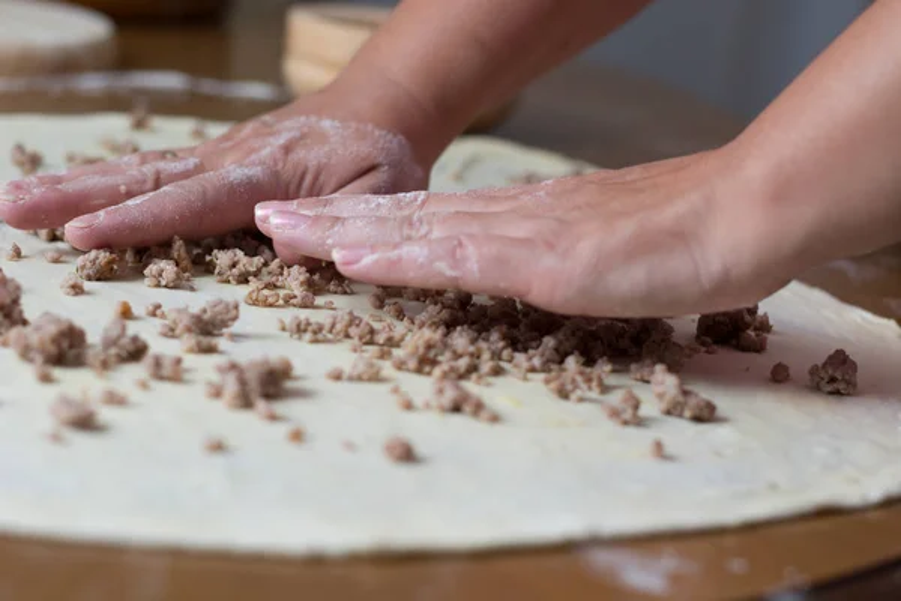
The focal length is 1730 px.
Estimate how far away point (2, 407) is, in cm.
49.9
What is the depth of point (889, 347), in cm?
63.6
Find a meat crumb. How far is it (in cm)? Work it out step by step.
Pixel: (679, 397)
Opposite edges: (652, 377), (712, 419)
Size in pixels = sqrt((712 - 652)^2 + (419 - 377)^2) = 73 px
Real size: about 2.3 cm
Distance from the camera = focal length * real size / size in pixels = 1730 * 2.3 / 73 = 54.5 cm
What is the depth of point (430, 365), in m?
0.551
